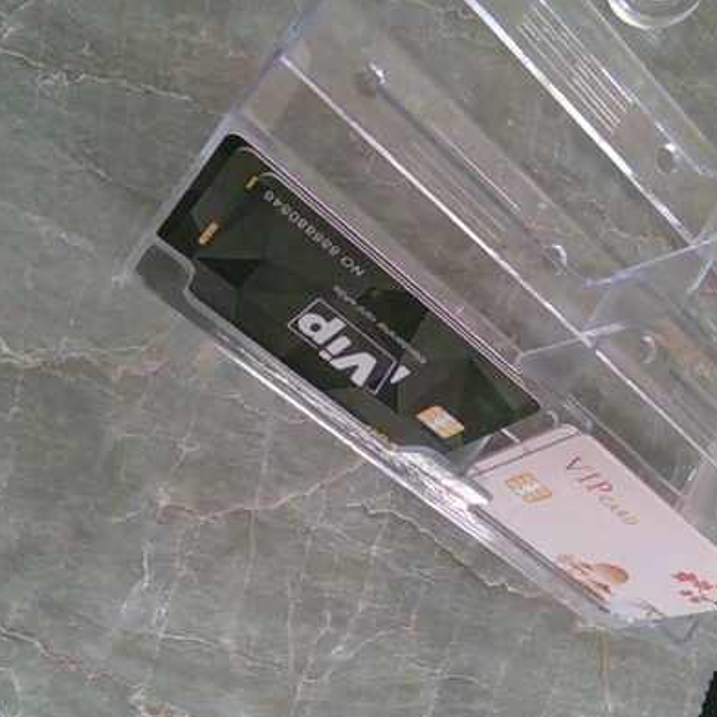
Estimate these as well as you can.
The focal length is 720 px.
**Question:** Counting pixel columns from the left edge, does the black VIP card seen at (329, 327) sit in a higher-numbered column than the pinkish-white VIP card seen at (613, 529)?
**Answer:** No.

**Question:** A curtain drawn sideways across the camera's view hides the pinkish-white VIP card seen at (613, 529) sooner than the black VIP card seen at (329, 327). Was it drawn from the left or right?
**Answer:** Right.

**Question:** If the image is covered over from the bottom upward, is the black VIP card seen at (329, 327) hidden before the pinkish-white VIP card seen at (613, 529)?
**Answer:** No.

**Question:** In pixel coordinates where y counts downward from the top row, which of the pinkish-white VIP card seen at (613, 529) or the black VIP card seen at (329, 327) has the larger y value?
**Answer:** The pinkish-white VIP card.

